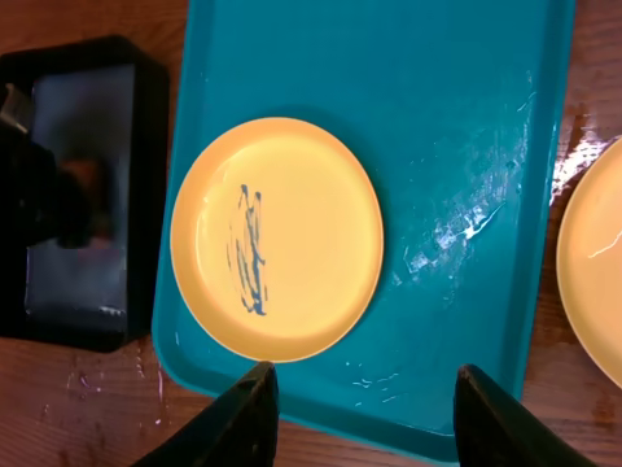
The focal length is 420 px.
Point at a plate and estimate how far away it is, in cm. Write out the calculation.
Pixel: (277, 231)
Edge pixels: (276, 118), (276, 361)
Size in the image = 361 - 118 = 243 px
True size ≈ 18.8 cm
Distance from the camera = focal length × true size / size in the image = 420 × 18.8 / 243 = 32.5 cm
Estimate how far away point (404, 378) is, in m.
0.304
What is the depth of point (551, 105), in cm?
27.1
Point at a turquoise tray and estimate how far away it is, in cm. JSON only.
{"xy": [426, 78], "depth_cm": 30.2}
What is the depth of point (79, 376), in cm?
40.4
